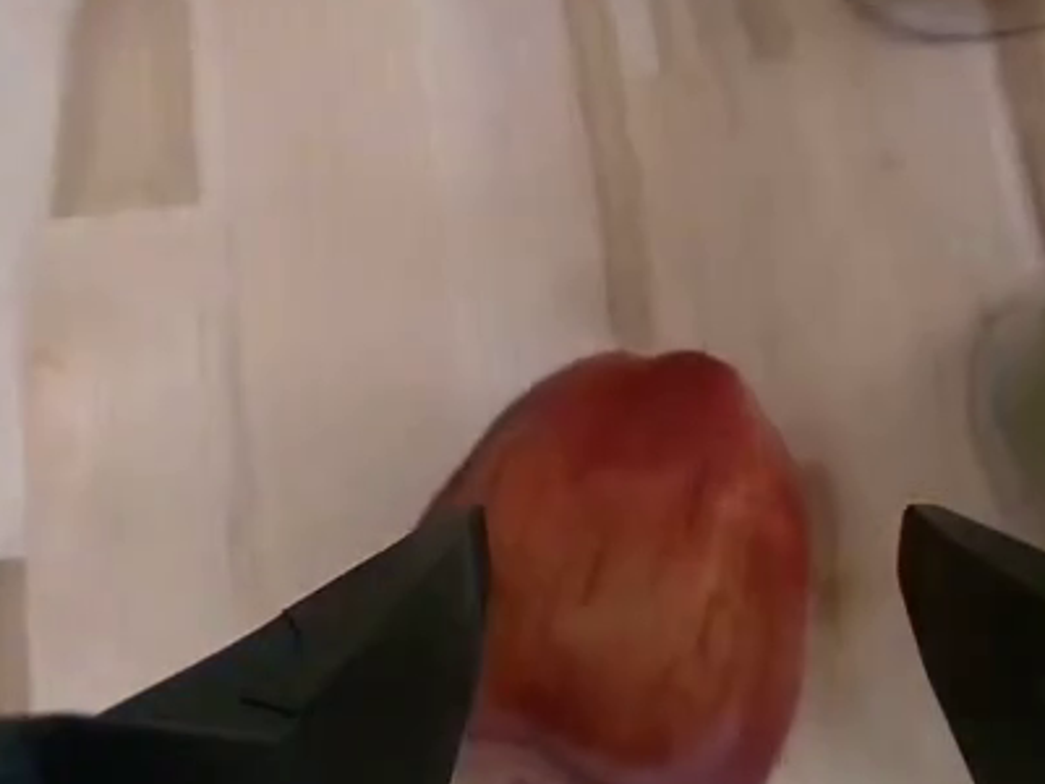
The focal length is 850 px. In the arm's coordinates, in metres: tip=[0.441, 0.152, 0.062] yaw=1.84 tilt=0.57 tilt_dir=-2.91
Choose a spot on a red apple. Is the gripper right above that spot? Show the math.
Red apple: at (641, 607)
Going straight down, the gripper lands at: (706, 545)
Offset right in the picture ≈ -0.009 m
Offset up in the picture ≈ -0.008 m
Picture right, in the arm's axes = (cos(yaw), sin(yaw)) = (cos(1.84), sin(1.84)) = (-0.266, 0.964)
Picture up, in the arm's axes = (-sin(yaw), cos(yaw)) = (-0.964, -0.266)
Move = offset right × picture right + offset up × picture up = -0.009 × (-0.266, 0.964) + (-0.008) × (-0.964, -0.266) = (0.010, -0.007) m
Goal = tip + move = (0.441, 0.152) + (0.010, -0.007) = (0.451, 0.145) m
Distance to move = √(0.010² + (-0.007)²) = 0.012 m
Lined up (within 0.02 m)? 0.012 < 0.02, so yes
